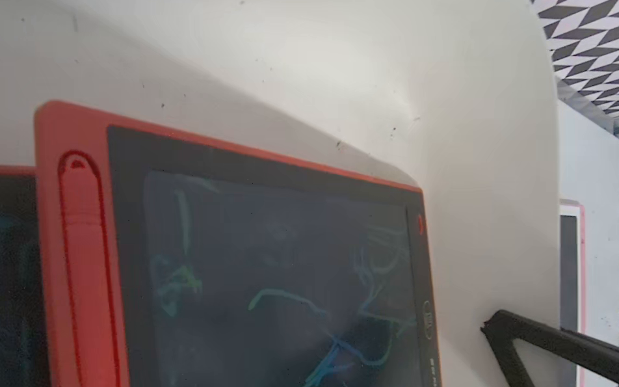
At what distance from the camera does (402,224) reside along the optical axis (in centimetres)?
25.0

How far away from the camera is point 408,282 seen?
0.815 ft

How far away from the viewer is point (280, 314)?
162 mm

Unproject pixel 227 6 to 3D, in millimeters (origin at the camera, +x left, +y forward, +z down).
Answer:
(34, 183, -70)

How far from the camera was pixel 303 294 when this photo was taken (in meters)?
0.174

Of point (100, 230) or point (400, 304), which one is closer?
point (100, 230)

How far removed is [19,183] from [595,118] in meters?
0.777

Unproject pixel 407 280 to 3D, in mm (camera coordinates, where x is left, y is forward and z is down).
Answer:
(-51, 249, 45)

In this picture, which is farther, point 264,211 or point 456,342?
point 456,342

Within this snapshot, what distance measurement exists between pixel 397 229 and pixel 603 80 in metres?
0.495

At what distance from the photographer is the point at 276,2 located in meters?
0.195

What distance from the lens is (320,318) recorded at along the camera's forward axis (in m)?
0.181

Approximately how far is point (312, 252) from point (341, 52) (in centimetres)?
10.0

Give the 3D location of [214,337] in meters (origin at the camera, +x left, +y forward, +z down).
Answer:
(0.031, 0.135, 0.044)

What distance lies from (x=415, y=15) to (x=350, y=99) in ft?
0.152

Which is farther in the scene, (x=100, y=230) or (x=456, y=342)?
(x=456, y=342)

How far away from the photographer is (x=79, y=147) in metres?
0.102

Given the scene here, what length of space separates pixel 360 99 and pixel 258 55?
0.070m

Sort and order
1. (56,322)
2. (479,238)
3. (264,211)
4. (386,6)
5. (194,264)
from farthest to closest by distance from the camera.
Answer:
(479,238) > (386,6) > (264,211) > (194,264) > (56,322)

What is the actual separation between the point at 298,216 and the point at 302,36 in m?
0.084

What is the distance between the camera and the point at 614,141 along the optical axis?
749 millimetres

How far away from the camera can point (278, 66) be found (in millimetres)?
208

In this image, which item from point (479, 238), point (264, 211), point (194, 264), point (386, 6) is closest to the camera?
point (194, 264)
